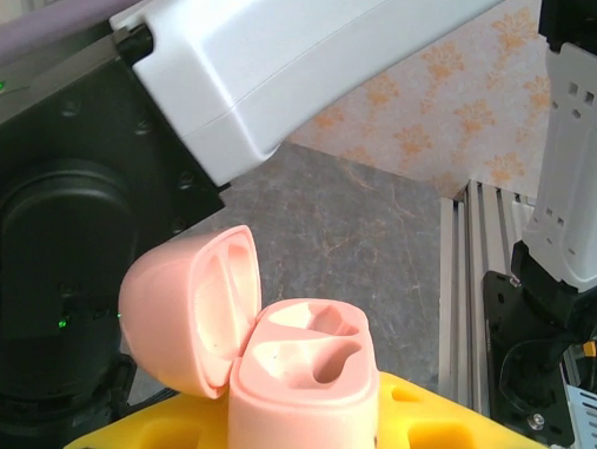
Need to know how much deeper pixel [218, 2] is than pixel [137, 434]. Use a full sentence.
From the viewpoint, pixel [218, 2] is farther than pixel [137, 434] by approximately 5.2 cm.

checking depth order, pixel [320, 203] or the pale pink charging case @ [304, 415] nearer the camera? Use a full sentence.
Of pixel [320, 203] and the pale pink charging case @ [304, 415], the one in front from the camera's view is the pale pink charging case @ [304, 415].

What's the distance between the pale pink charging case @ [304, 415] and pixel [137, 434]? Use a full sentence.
Taking depth into account, the pale pink charging case @ [304, 415] and pixel [137, 434] are 2.7 cm apart.

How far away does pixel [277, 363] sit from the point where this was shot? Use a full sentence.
The image puts pixel [277, 363] at a depth of 6.9 cm.

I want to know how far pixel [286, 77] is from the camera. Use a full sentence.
In camera coordinates, pixel [286, 77] has a depth of 13.2 cm.

